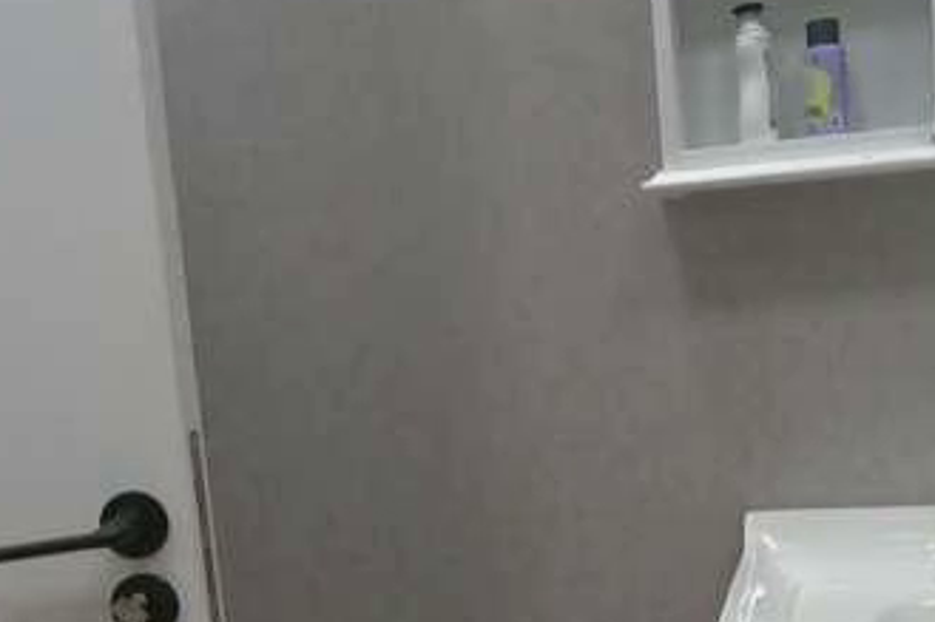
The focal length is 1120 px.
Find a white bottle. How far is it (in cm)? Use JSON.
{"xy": [754, 41], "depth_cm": 115.7}
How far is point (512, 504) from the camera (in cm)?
137.2
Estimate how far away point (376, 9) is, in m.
1.328
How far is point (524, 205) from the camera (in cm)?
131.5
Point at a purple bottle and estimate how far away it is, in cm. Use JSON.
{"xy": [828, 69], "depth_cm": 113.5}
